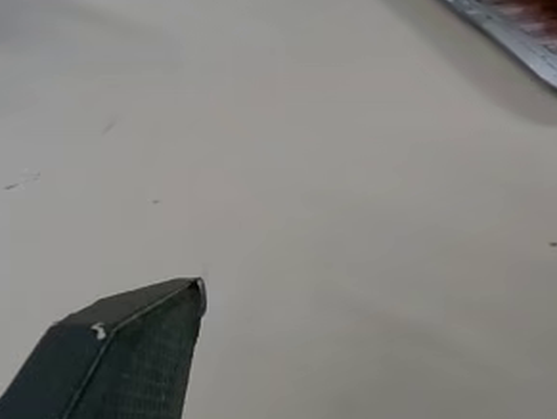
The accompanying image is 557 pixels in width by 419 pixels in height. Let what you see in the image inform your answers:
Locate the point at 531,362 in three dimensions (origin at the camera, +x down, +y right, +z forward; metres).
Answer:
(0.031, 0.050, 0.144)

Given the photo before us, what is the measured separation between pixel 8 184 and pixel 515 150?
13.2 centimetres

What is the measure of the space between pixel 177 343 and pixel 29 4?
0.658ft

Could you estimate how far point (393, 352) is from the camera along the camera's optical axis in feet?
0.49

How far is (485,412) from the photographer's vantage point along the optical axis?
0.14 m

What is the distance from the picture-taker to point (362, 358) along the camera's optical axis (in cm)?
14.9

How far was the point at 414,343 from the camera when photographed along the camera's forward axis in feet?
0.50

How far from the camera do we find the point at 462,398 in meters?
0.14

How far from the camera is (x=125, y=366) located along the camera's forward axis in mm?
77

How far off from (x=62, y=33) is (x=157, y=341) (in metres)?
0.18

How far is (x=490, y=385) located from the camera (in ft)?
0.46

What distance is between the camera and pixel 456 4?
0.26 m

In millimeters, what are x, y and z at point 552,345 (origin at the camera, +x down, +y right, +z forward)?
(28, 56, 147)

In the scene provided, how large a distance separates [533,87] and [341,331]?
0.390 feet

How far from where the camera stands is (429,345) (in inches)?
5.97

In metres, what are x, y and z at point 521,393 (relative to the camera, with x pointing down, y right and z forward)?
(0.036, 0.047, 0.138)
